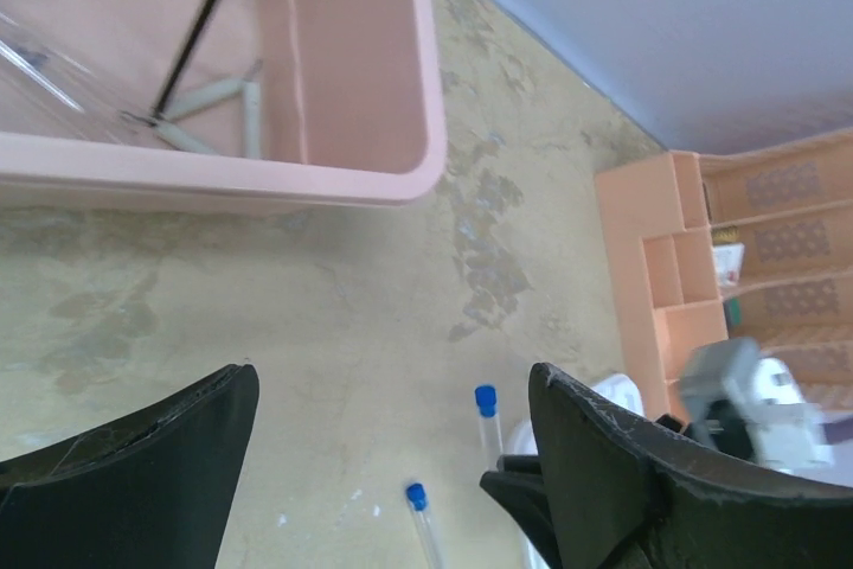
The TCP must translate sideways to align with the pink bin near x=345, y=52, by 31 millimeters to the left.
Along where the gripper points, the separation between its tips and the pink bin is 194 millimeters.
